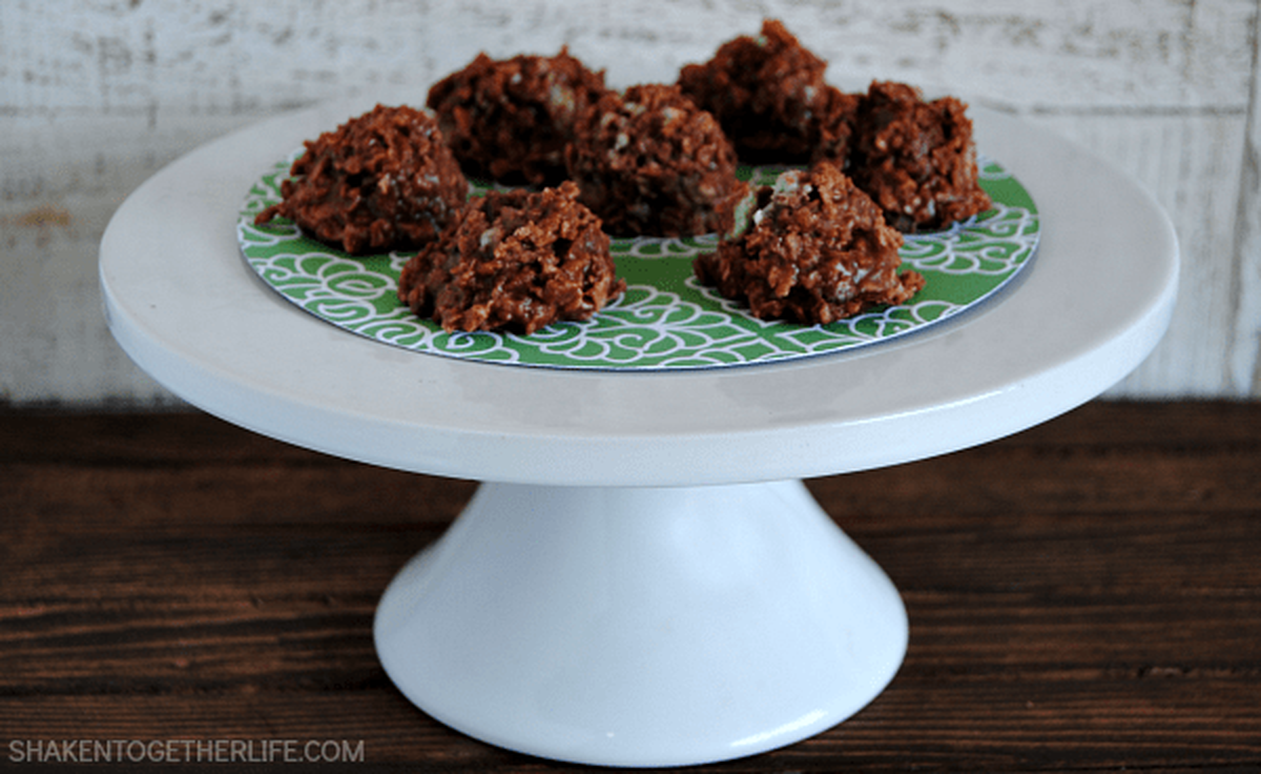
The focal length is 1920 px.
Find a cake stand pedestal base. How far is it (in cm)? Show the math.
Position in the image: (644, 621)
Edge pixels: (375, 625), (904, 621)
Size in pixels = √((904 - 375)² + (625 - 621)²) = 529 px
Physical size ≈ 13.7 cm
Distance from the camera = focal length × physical size / size in pixels = 1920 × 13.7 / 529 = 49.7 cm
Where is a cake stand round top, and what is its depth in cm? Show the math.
Position in the image: (606, 409)
Edge pixels: (127, 350), (1152, 341)
Size in pixels = √((1152 - 127)² + (350 - 341)²) = 1025 px
Physical size ≈ 21.5 cm
Distance from the camera = focal length × physical size / size in pixels = 1920 × 21.5 / 1025 = 40.3 cm
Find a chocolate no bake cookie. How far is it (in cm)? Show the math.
Position in the image: (812, 253)
Edge pixels: (694, 261), (900, 245)
Size in pixels = √((900 - 694)² + (261 - 245)²) = 207 px
Physical size ≈ 4.6 cm
Distance from the camera = focal length × physical size / size in pixels = 1920 × 4.6 / 207 = 42.7 cm
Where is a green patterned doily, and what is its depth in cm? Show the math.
Position in the image: (648, 299)
Edge pixels: (263, 280), (1026, 261)
Size in pixels = √((1026 - 263)² + (280 - 261)²) = 763 px
Physical size ≈ 17.3 cm
Distance from the camera = focal length × physical size / size in pixels = 1920 × 17.3 / 763 = 43.5 cm
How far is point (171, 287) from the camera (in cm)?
43.9
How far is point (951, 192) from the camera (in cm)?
47.1
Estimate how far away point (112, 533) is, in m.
0.599
